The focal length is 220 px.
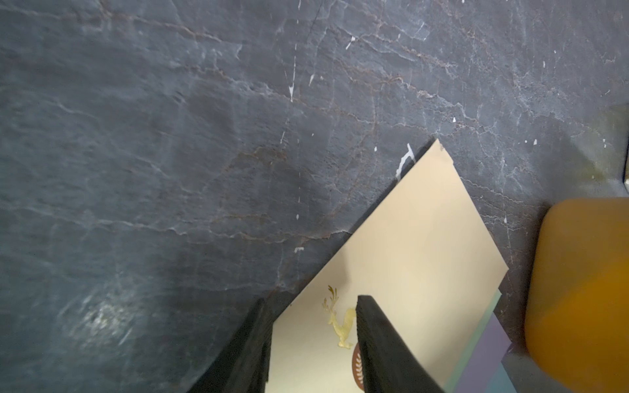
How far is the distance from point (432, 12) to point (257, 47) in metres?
0.119

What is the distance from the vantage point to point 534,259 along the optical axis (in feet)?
0.611

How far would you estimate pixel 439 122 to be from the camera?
142 millimetres

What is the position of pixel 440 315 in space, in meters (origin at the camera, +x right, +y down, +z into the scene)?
(0.082, 0.077, 0.142)

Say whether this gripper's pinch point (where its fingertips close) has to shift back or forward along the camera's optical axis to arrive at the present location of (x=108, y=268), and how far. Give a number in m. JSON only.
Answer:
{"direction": "back", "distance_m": 0.020}

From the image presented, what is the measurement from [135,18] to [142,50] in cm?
1.0

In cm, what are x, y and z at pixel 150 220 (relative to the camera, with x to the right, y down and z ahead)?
(-5.9, 1.1, 8.0)

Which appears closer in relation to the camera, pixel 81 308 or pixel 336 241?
pixel 81 308

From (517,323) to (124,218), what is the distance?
277 mm

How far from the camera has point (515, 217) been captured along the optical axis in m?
0.180

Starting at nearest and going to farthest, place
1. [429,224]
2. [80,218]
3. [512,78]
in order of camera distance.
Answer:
[80,218] < [429,224] < [512,78]

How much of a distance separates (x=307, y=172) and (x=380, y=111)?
0.055 m

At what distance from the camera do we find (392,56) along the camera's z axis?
0.413 ft

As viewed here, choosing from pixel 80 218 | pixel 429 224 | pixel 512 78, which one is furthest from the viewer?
pixel 512 78

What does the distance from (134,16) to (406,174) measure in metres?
0.139

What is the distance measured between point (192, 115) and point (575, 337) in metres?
0.256

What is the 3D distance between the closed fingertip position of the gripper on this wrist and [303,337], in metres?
0.018

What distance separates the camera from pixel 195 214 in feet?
0.280

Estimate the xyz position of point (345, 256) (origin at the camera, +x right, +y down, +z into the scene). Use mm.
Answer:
(17, 33, 113)

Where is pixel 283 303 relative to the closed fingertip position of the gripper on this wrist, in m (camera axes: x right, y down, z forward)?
(-0.014, -0.001, 0.005)

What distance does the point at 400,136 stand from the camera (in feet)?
0.423

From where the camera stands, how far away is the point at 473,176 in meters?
0.157

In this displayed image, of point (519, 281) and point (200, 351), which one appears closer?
point (200, 351)

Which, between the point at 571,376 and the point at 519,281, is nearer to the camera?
the point at 571,376

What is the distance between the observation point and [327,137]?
10.9 centimetres

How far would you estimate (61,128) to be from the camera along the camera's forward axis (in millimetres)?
70

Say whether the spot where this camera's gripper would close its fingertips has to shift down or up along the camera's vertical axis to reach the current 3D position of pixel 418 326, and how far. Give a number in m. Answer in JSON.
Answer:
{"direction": "down", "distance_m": 0.028}
